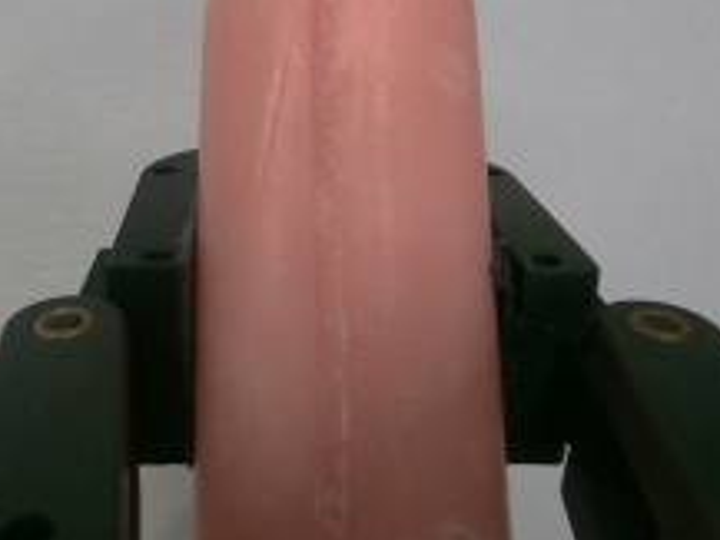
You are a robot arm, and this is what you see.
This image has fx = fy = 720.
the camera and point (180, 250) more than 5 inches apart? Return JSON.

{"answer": false}

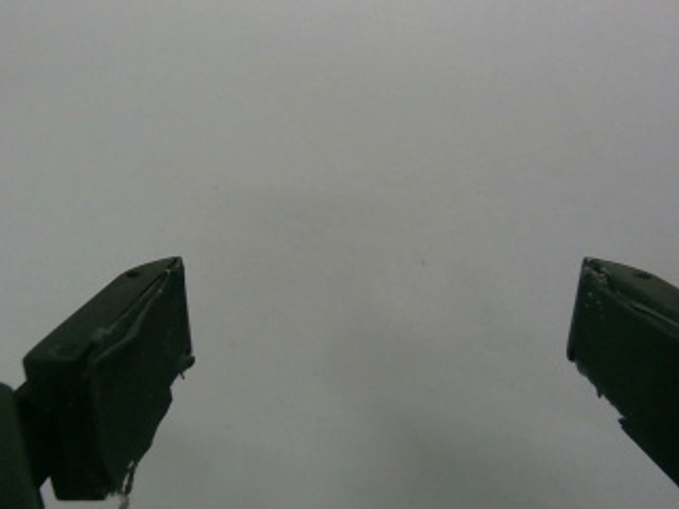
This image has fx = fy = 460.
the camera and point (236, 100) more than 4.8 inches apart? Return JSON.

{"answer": true}

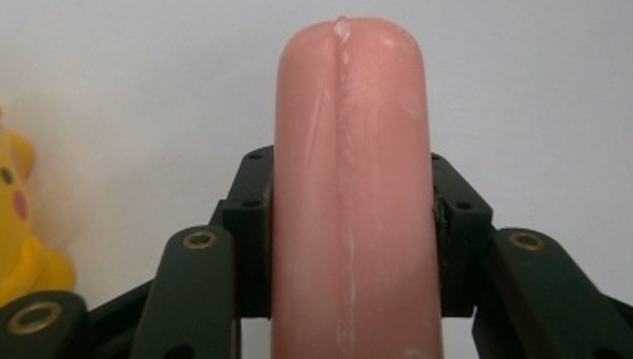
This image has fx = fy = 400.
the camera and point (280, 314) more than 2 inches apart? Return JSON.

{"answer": true}

